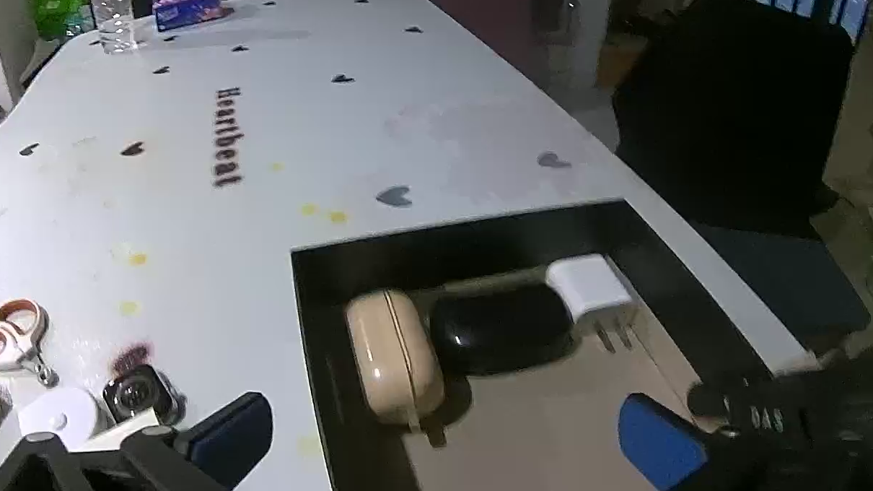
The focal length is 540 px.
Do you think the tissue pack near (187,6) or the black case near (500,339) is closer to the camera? The black case
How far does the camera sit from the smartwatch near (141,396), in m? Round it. 0.25 metres
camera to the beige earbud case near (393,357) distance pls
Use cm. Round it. 25 centimetres
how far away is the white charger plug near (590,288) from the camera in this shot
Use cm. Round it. 31 centimetres
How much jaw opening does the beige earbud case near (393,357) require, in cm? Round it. 4 centimetres
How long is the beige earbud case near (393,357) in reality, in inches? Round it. 3 inches
